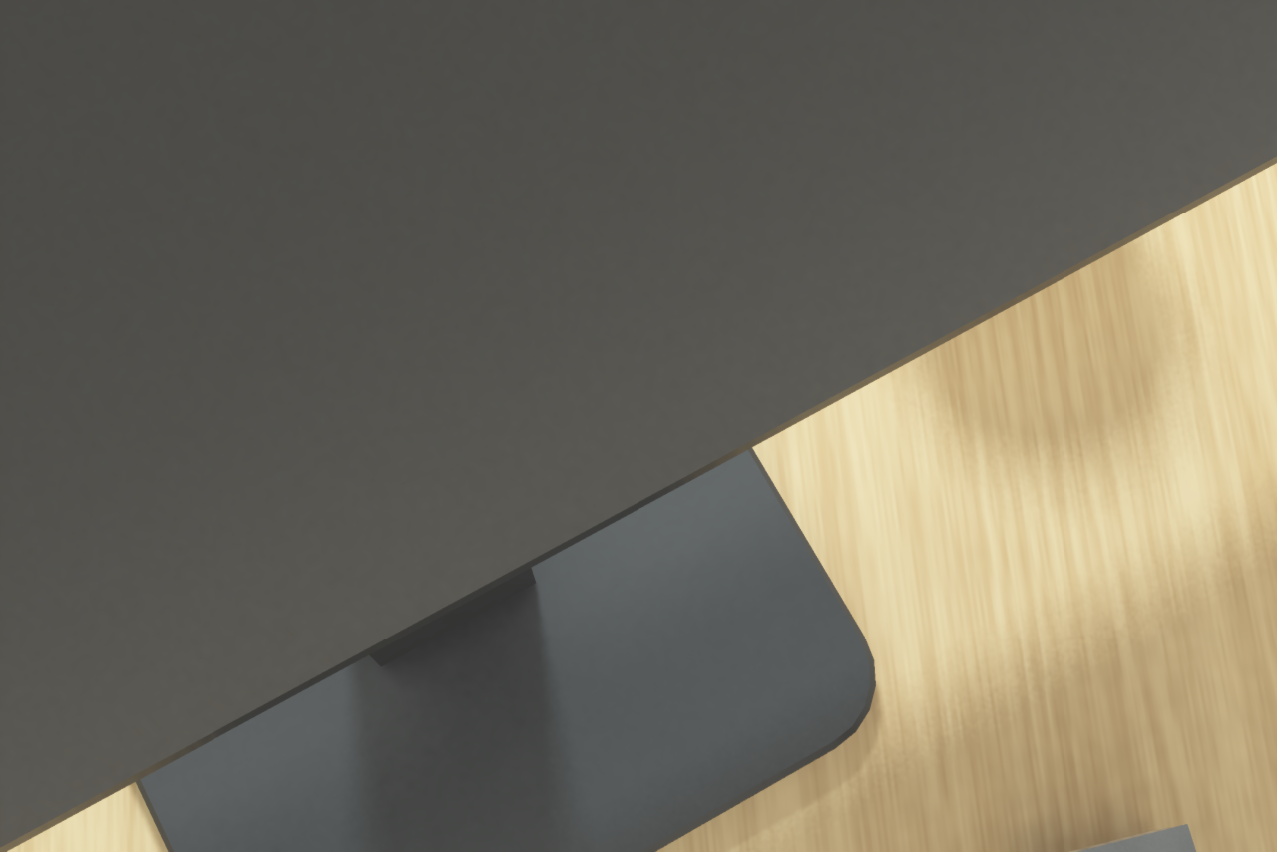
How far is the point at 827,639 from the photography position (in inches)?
21.87

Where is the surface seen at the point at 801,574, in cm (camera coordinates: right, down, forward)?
(5.2, 4.7, 56.1)

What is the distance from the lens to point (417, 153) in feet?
0.751

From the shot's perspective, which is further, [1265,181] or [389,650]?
[1265,181]

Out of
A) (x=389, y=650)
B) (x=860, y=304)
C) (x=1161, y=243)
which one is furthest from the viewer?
(x=1161, y=243)

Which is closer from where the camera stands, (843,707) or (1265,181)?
(843,707)

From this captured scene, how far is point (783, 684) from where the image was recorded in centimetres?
55.2

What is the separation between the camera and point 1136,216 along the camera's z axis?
0.486 meters

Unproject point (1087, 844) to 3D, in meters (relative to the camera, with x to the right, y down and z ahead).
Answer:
(0.139, 0.130, 0.548)

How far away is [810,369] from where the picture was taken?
0.449 m

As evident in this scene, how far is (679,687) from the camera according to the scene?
55.2 cm

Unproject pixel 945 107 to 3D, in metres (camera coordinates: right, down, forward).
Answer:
(0.056, -0.058, 0.321)

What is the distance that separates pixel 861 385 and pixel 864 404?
0.088 m

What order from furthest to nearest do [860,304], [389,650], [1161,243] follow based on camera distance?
[1161,243]
[389,650]
[860,304]

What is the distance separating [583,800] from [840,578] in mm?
109

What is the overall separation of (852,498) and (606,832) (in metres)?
0.134

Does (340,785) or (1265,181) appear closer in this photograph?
(340,785)

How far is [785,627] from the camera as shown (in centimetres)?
55.7

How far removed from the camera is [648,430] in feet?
1.375

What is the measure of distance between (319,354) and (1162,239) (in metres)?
0.404

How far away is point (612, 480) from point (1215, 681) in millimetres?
233

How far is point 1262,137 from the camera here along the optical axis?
0.478 metres

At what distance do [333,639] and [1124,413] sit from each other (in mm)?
282
